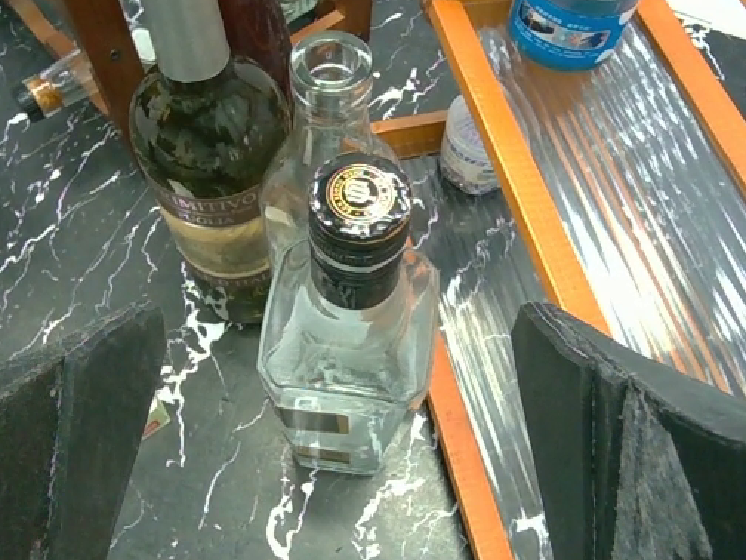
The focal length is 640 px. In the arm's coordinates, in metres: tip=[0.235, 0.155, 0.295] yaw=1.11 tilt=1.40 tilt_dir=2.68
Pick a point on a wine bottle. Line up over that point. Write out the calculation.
Wine bottle: pixel (209, 114)
Where the gripper would land: (344, 497)
Offset right in the picture ≈ -0.057 m
Offset up in the picture ≈ 0.122 m
Picture right, in the arm's axes = (cos(yaw), sin(yaw)) = (cos(1.11), sin(1.11)) = (0.445, 0.896)
Picture up, in the arm's axes = (-sin(yaw), cos(yaw)) = (-0.896, 0.445)
Move = offset right × picture right + offset up × picture up = -0.057 × (0.445, 0.896) + 0.122 × (-0.896, 0.445) = (-0.135, 0.003) m
Target = tip + move = (0.235, 0.155) + (-0.135, 0.003) = (0.100, 0.158) m
Distance to move = √((-0.135)² + 0.003²) = 0.135 m
Lined up before moving (within 0.02 m)? 0.135 ≥ 0.02, so no
